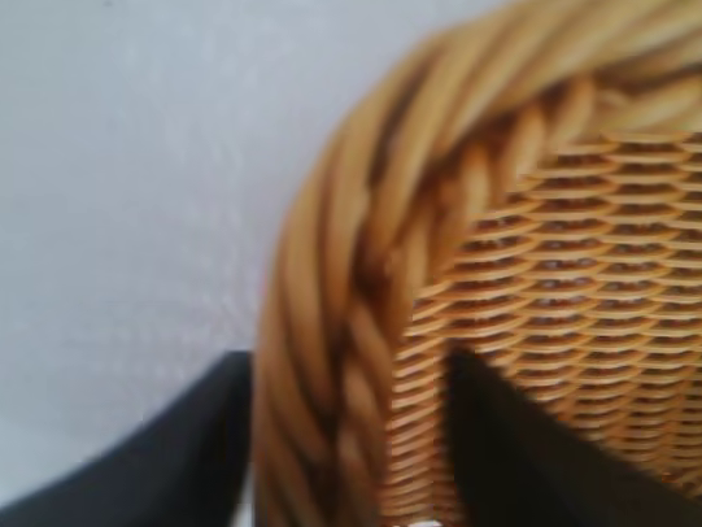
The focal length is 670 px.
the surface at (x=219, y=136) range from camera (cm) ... 15.1
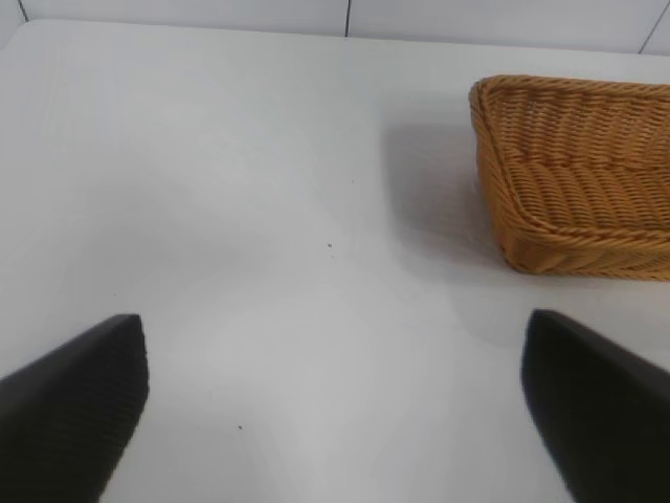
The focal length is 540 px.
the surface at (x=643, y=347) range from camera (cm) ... 42.6
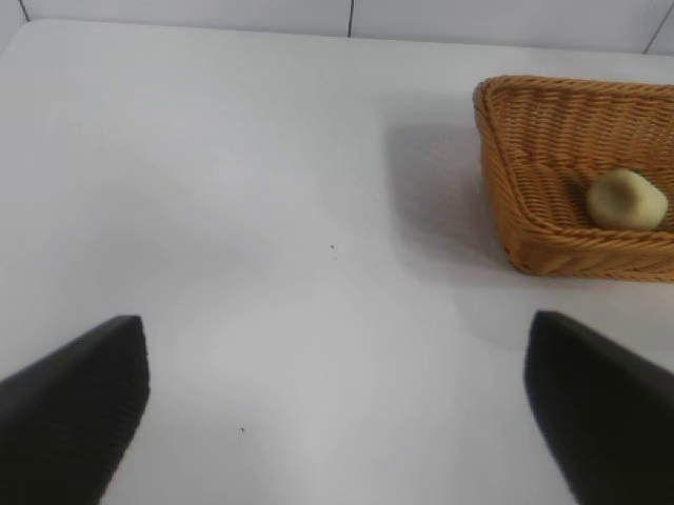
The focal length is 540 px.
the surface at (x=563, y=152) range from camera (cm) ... 53.9
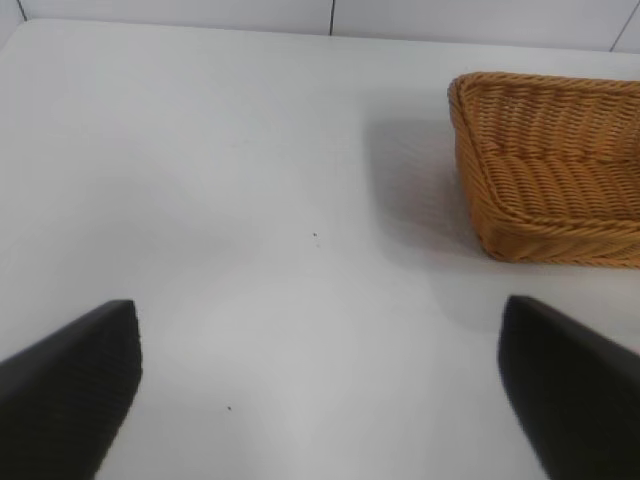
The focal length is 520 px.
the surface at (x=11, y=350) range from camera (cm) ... 37.3
